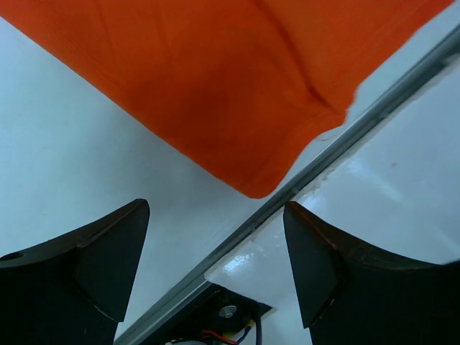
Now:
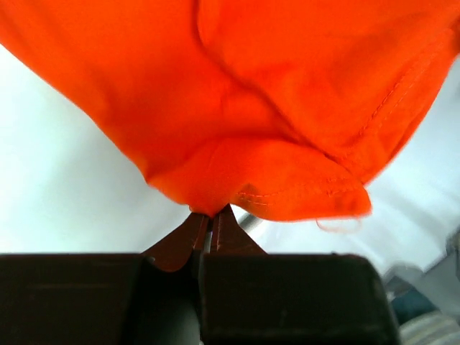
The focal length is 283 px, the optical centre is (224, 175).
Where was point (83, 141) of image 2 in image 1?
[43, 77]
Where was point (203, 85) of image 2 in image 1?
out of view
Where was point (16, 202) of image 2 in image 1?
out of view
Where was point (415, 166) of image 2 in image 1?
out of view
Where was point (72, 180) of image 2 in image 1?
[38, 132]
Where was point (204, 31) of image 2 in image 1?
out of view
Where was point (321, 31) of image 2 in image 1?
out of view
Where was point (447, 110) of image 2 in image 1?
out of view
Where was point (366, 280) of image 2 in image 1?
on the gripper
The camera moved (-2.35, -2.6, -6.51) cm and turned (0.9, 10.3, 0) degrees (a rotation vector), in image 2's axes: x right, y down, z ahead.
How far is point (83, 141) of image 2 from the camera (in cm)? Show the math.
Same point in image 1: (43, 77)
Lens distortion: small
Corrected for the turn = (43, 77) rotated by (-0.9, -10.3, 0) degrees = (-38, 68)
Disparity in x = -38 - 83 = -121 px
Pixels from centre = -38 - 224 = -262 px
Depth = (focal length * move right - pixels from centre * move ahead) / disparity = (283 * (-2.35) - (-262) * (-6.51)) / (-121) = (-665.05 - 1705.62) / (-121) = -2370.67 / (-121) = 19.6 cm
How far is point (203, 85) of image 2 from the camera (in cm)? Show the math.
Same point in image 1: out of view, so can't triangulate
Estimated depth ≈ 17.3 cm
